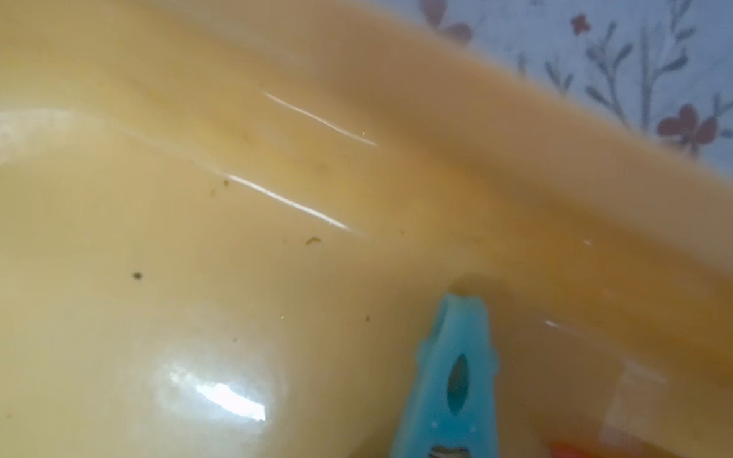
**Let me know the depth of the spot at (461,51).**
approx. 9.1 centimetres

**From the viewpoint of this shot, is the spot at (497,230) under 4.7 centimetres away?**
no

**Tell me how far it is between the spot at (440,310) and the teal-blue clothespin at pixel (459,409).**
approx. 2.0 centimetres

